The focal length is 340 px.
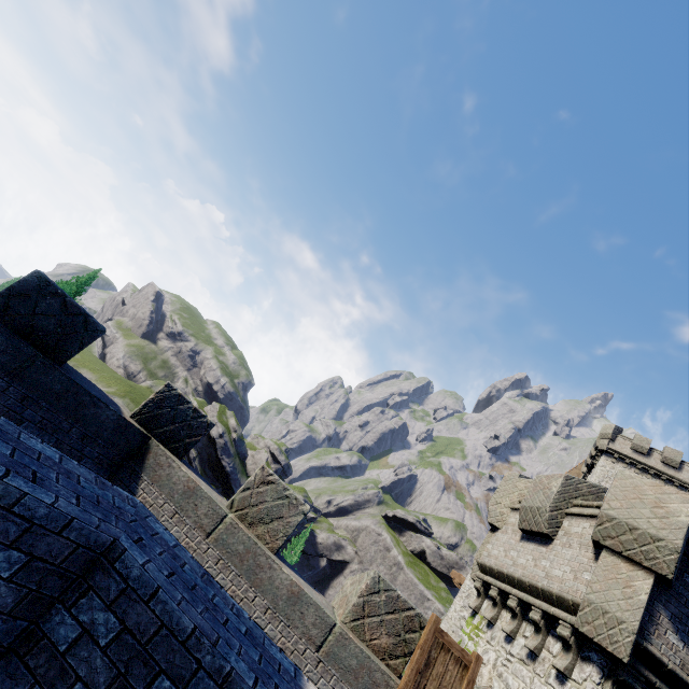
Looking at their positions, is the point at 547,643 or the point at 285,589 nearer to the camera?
the point at 285,589

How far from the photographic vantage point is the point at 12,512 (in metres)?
2.39

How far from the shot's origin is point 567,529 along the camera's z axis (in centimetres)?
916

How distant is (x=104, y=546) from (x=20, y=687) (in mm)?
941

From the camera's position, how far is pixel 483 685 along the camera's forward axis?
8.49m

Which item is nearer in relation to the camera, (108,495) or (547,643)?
(108,495)

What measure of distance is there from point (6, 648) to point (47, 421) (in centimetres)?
425

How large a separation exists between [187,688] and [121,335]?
88.1 meters

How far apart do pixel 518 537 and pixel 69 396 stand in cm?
1228

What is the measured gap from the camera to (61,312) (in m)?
5.77

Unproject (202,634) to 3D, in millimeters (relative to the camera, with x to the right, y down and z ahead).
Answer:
(-1099, 2252, 2674)

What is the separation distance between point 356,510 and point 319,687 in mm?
79920

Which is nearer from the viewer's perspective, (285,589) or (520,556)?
(285,589)

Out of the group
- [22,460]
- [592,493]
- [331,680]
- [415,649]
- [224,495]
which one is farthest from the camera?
[224,495]

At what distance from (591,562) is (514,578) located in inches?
98.6

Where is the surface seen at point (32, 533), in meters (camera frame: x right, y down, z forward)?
(-2.24, 1.36, 2.48)

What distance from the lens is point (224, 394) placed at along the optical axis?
257 feet

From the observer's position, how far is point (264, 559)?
20.6 feet

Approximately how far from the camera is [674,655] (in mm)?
6578

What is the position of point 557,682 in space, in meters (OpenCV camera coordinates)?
(4.42, 7.02, 7.17)

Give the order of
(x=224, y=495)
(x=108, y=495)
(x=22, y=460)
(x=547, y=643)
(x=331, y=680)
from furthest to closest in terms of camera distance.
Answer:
(x=224, y=495) → (x=547, y=643) → (x=331, y=680) → (x=108, y=495) → (x=22, y=460)

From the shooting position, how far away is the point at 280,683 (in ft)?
9.49

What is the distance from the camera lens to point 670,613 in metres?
6.85
